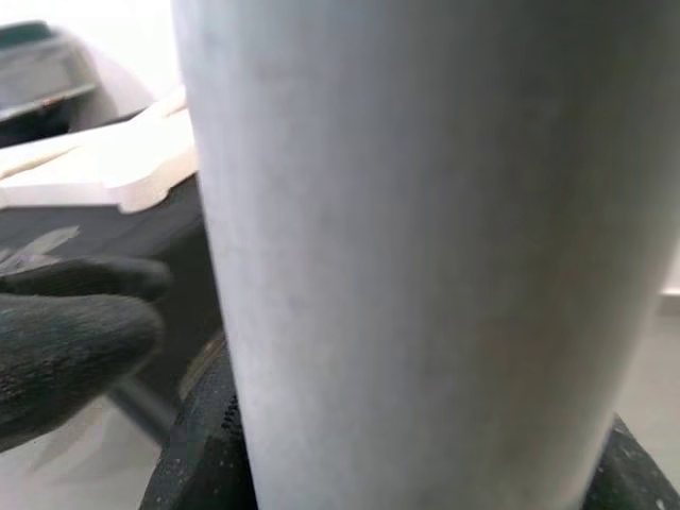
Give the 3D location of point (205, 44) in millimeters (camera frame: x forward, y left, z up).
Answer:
(63, 20, 30)

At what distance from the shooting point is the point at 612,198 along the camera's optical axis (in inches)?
2.47

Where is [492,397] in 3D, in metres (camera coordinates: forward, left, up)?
(0.067, -0.024, -0.023)

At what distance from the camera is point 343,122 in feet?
0.198

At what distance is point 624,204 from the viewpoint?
6.3cm

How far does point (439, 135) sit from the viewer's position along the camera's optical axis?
2.37 inches

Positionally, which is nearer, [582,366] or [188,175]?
[582,366]

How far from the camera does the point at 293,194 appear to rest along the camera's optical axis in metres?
0.064

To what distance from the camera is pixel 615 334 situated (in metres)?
0.067

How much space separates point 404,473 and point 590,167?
0.055 meters

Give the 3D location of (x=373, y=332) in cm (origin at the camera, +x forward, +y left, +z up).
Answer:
(6.6, -0.5, -1.2)

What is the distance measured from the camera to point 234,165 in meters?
0.066

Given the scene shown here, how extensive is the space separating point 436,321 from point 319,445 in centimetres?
2.8

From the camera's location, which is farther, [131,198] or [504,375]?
[131,198]

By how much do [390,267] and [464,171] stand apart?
1.7 centimetres

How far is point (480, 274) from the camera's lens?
6.4cm

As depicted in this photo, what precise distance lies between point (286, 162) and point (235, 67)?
15 mm

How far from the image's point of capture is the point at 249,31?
0.060 meters

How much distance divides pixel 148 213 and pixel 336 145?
0.510 metres
